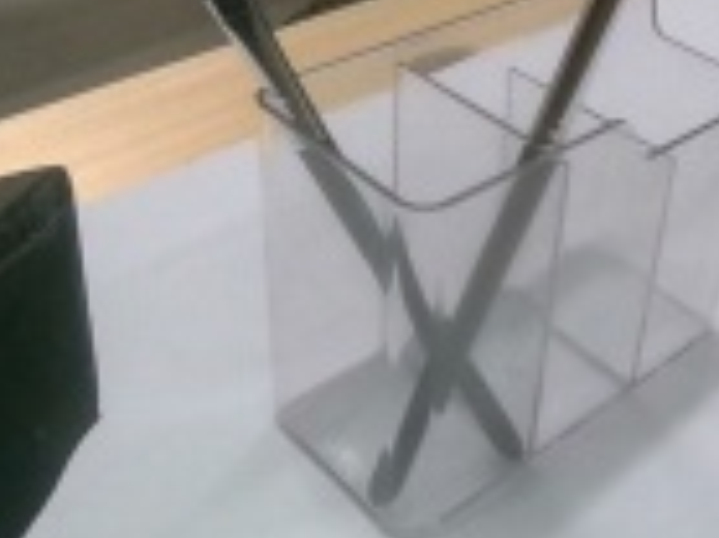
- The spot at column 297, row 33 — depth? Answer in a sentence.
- The camera's distance to the spot at column 297, row 33 comes out to 53.3 cm.
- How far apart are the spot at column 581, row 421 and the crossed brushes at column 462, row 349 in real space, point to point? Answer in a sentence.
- In the real scene, the spot at column 581, row 421 and the crossed brushes at column 462, row 349 are separated by 7.1 cm, point to point.
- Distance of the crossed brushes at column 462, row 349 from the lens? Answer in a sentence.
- The image puts the crossed brushes at column 462, row 349 at a depth of 25.1 cm.
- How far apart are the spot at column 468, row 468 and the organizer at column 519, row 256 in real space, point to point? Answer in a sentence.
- Between the spot at column 468, row 468 and the organizer at column 519, row 256, the distance is 6.2 cm.
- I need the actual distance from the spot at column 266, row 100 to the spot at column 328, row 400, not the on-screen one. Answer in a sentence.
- The spot at column 266, row 100 and the spot at column 328, row 400 are 7.7 cm apart.
